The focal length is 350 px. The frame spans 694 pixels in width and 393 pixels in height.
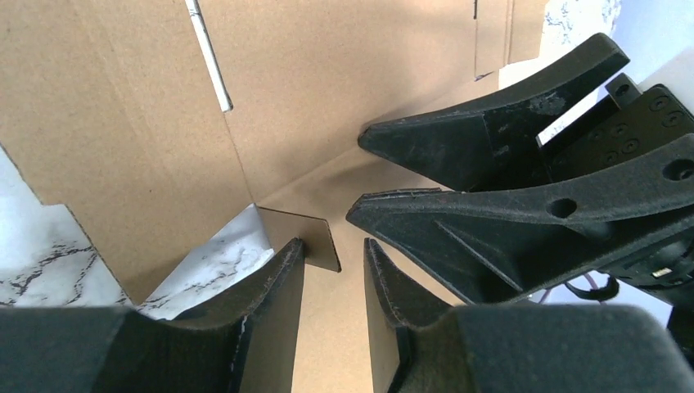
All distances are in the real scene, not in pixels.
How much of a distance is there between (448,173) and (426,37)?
3.29 inches

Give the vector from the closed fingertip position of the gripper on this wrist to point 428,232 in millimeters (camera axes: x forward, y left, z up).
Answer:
(2, -40, 5)

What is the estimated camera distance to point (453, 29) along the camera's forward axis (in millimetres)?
229

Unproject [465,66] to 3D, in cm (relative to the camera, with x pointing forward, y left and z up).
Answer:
(25.2, -8.2, 9.5)

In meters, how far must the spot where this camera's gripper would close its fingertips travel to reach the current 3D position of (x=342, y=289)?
0.077

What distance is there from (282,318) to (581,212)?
102mm

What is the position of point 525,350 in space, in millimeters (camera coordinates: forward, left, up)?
(31, -16, -13)

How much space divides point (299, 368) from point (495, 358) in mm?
199

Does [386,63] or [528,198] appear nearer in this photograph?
[528,198]

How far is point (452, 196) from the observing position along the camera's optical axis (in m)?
0.140

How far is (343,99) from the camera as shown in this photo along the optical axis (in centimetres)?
17.6

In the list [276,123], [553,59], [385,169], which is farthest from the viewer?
[553,59]

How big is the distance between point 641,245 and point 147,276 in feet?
0.565

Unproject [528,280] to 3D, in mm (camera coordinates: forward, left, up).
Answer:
(147, -74, -33)

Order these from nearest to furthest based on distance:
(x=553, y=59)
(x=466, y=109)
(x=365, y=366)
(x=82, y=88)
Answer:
(x=82, y=88)
(x=466, y=109)
(x=365, y=366)
(x=553, y=59)

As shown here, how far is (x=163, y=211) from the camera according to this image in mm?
126

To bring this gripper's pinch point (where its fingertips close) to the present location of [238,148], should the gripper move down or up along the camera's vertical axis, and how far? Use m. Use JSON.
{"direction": "up", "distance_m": 0.040}

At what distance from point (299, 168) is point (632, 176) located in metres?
0.128

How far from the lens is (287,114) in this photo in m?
0.154

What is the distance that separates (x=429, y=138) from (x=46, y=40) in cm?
15.2

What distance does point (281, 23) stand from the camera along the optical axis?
0.462 ft

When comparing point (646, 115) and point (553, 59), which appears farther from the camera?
point (553, 59)

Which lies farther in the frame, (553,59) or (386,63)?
(553,59)

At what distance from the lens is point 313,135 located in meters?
0.168

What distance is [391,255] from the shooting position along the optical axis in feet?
0.784

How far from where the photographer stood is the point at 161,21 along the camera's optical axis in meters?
0.110

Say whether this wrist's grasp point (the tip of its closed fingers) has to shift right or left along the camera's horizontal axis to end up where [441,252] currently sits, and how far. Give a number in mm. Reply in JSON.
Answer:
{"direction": "right", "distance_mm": 48}
